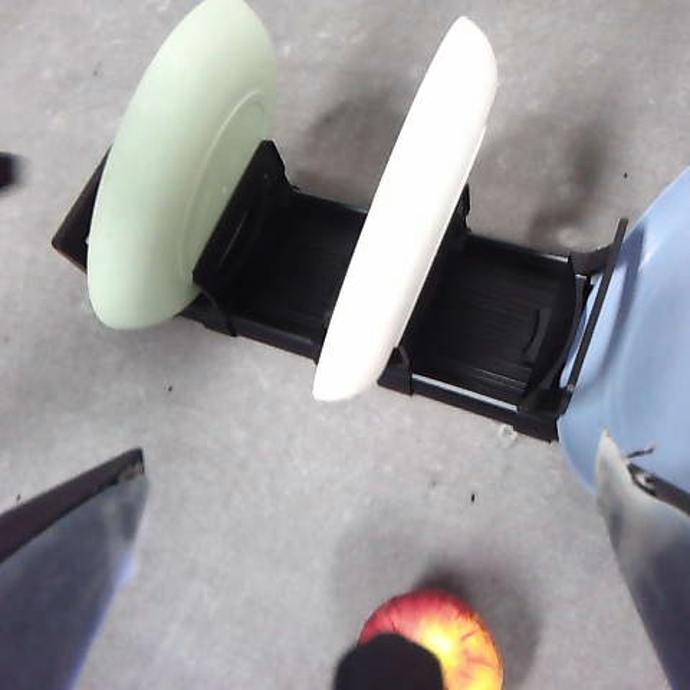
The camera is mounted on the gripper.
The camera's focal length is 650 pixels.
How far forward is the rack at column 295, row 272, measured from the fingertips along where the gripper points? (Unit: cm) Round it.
32 cm
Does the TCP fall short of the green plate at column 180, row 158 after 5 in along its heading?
yes
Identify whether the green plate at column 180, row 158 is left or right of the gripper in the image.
left
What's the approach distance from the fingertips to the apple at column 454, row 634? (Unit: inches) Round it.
4 in
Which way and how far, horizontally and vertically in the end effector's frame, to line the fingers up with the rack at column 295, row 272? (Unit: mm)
57 mm to the left / 43 mm down
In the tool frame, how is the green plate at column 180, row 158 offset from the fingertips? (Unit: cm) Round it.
9 cm to the left / 4 cm up / 20 cm forward
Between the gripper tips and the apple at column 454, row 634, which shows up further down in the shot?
the apple at column 454, row 634
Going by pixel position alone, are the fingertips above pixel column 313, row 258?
no
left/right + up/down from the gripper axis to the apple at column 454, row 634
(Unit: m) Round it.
0.03 m to the right / 0.16 m down
